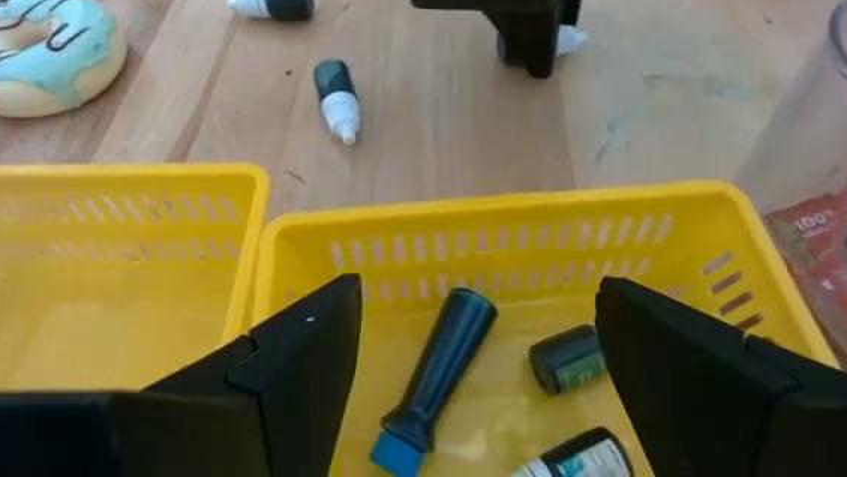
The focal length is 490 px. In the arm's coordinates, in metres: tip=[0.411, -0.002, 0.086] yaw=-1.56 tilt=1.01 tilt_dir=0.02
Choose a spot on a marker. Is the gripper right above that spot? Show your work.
Marker: at (435, 365)
Spot straight below the gripper: (465, 397)
Error right in the picture ≈ -0.010 m
Error up in the picture ≈ 0.008 m
Picture right, in the arm's axes = (cos(yaw), sin(yaw)) = (cos(-1.56), sin(-1.56)) = (0.011, -1.000)
Picture up, in the arm's axes = (-sin(yaw), cos(yaw)) = (1.000, 0.011)
Move = error right * picture right + error up * picture up = -0.010 * (0.011, -1.000) + 0.008 * (1.000, 0.011) = (0.008, 0.010) m
Goal = tip + move = (0.411, -0.002) + (0.008, 0.010) = (0.419, 0.008) m
Distance to move = sqrt(0.008^2 + 0.010^2) = 0.013 m
Lined up (within 0.02 m)? 0.013 < 0.02, so yes
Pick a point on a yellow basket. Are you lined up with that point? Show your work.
Yellow basket: at (308, 230)
Spot straight below the gripper: (465, 397)
Error right in the picture ≈ -0.049 m
Error up in the picture ≈ 0.035 m
Picture right, in the arm's axes = (cos(yaw), sin(yaw)) = (cos(-1.56), sin(-1.56)) = (0.011, -1.000)
Picture up, in the arm's axes = (-sin(yaw), cos(yaw)) = (1.000, 0.011)
Move = error right * picture right + error up * picture up = -0.049 * (0.011, -1.000) + 0.035 * (1.000, 0.011) = (0.034, 0.049) m
Goal = tip + move = (0.411, -0.002) + (0.034, 0.049) = (0.445, 0.047) m
Distance to move = sqrt(0.034^2 + 0.049^2) = 0.060 m
Lined up (within 0.02 m)? 0.060 >= 0.02, so no
